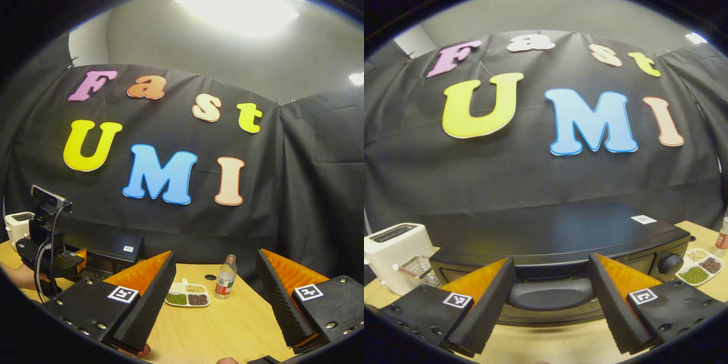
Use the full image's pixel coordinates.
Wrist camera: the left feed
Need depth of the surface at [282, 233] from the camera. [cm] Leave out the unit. 76.4
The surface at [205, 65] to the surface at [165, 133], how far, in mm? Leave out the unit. 905
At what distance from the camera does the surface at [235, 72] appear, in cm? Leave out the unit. 108.0
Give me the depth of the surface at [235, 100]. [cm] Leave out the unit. 97.0
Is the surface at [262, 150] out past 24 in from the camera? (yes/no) Yes
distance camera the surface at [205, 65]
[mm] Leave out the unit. 1052
